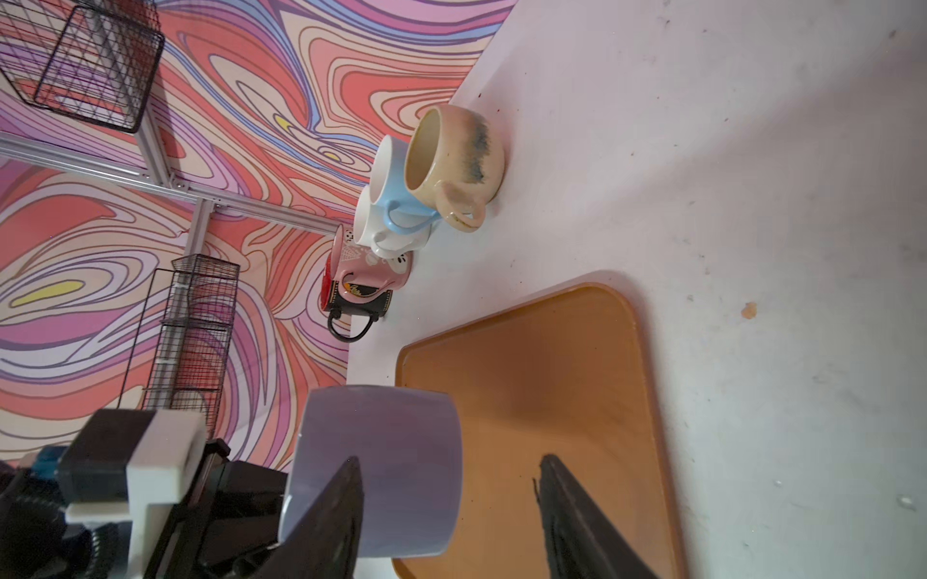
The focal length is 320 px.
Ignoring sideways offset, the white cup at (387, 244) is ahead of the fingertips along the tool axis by 38.0 cm.
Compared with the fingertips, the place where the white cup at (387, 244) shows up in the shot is higher.
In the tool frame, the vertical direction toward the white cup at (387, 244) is down.
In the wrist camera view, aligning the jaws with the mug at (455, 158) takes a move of 0.4 cm right and 5.4 cm up.
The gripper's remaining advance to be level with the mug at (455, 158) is 26.5 cm.
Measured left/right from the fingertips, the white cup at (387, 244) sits 9.0 cm left.
